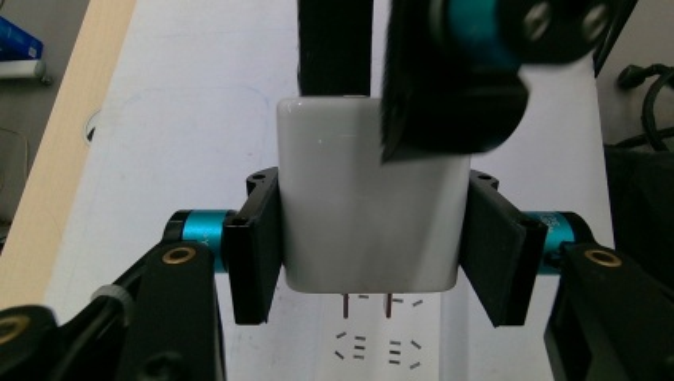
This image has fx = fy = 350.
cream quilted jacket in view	false
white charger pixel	(369,207)
